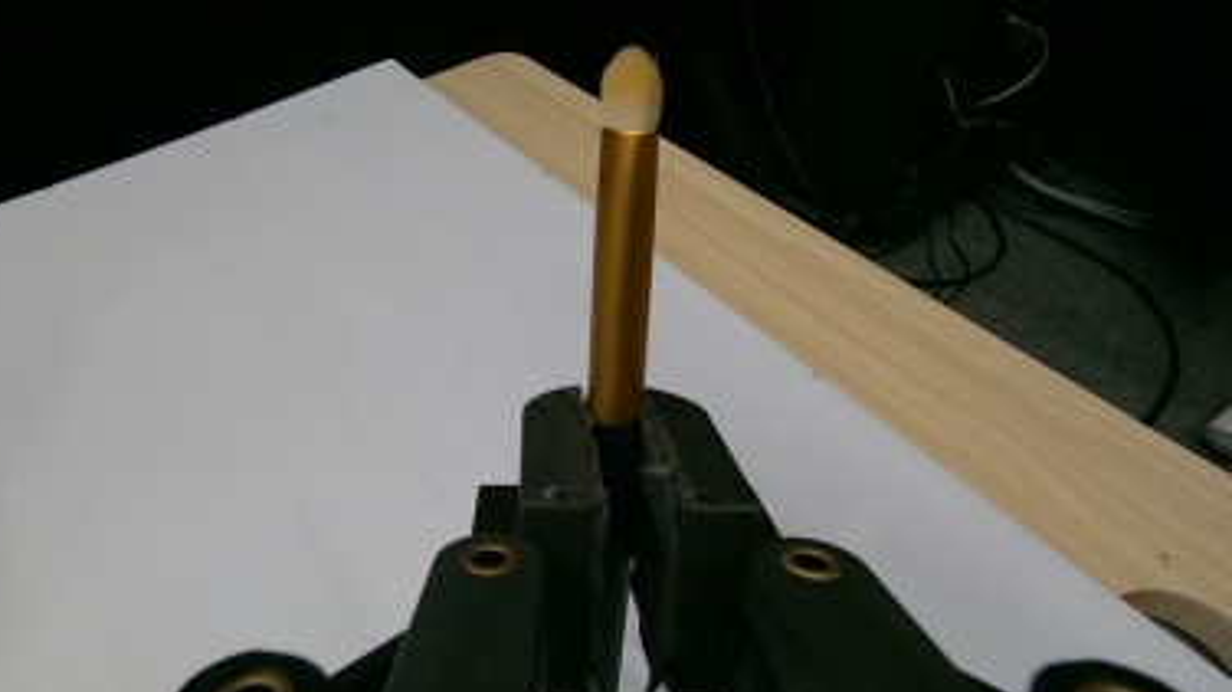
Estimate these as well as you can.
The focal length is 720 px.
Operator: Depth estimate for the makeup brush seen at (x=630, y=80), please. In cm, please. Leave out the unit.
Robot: 8.4
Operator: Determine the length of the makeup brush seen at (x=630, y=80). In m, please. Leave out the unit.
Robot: 0.046
